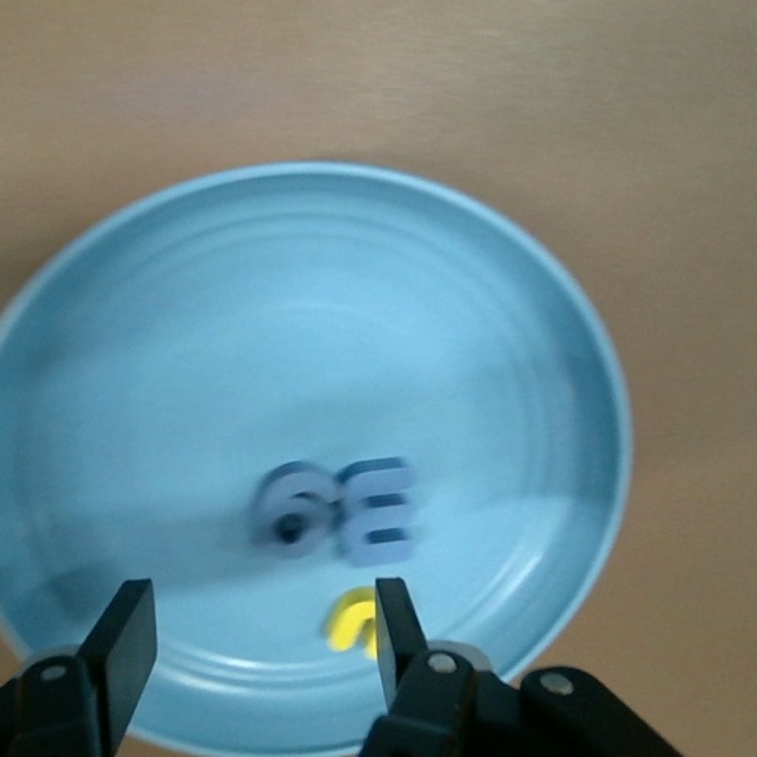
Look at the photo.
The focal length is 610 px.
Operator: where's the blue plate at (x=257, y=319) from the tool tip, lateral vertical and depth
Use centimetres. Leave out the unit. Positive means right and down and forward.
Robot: -0.3, -7.5, 2.8
